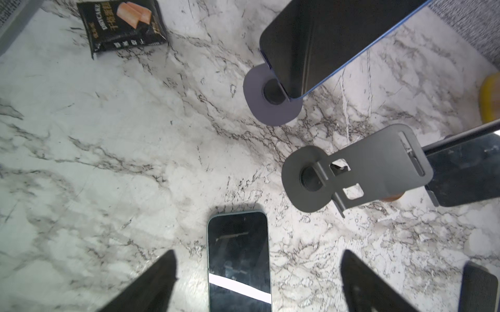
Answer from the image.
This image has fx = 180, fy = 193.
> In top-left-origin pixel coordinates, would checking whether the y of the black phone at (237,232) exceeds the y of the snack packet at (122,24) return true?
yes
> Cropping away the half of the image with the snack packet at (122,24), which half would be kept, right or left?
right
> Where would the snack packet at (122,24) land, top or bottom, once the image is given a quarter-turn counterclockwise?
bottom
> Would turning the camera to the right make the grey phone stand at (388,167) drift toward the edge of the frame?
no
